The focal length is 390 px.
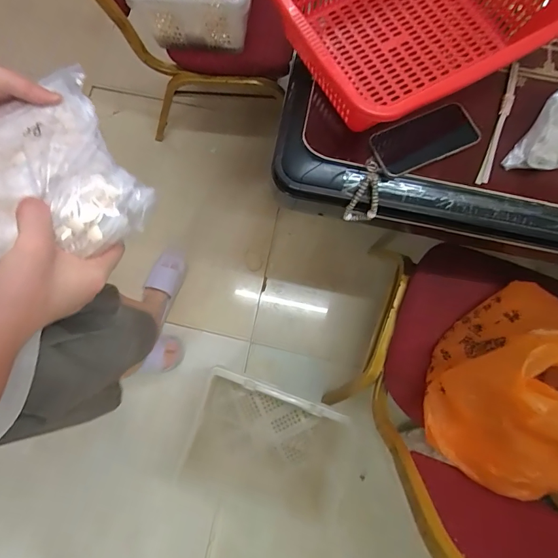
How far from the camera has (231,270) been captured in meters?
1.374

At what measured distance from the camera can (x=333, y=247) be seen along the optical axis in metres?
1.316

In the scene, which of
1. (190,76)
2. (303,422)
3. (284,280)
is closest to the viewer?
(190,76)

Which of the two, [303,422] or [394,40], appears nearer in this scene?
[394,40]

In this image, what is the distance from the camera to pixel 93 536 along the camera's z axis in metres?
1.177

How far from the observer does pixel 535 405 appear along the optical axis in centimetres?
61.9

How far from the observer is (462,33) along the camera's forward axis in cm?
64.3

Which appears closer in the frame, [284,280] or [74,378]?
[74,378]

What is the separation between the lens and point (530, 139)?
23.80 inches

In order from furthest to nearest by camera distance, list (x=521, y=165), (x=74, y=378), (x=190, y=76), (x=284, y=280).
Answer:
(x=284, y=280) > (x=190, y=76) > (x=521, y=165) > (x=74, y=378)

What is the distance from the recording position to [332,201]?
648 mm

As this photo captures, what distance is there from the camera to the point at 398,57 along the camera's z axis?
0.632m

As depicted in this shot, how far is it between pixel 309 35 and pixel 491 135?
33.4cm

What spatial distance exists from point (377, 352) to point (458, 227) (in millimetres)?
418

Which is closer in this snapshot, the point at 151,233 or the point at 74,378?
the point at 74,378

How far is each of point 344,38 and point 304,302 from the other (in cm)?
86.7

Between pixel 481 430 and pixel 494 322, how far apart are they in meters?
0.231

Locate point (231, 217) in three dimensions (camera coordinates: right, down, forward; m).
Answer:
(-0.183, -0.236, 1.445)

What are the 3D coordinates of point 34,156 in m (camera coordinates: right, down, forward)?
(-0.221, -0.111, 0.322)

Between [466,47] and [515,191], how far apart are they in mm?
250

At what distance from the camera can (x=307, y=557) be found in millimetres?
1269

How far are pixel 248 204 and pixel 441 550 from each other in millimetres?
1117

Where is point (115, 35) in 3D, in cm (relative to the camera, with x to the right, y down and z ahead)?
(-83.3, -123.9, 179.2)
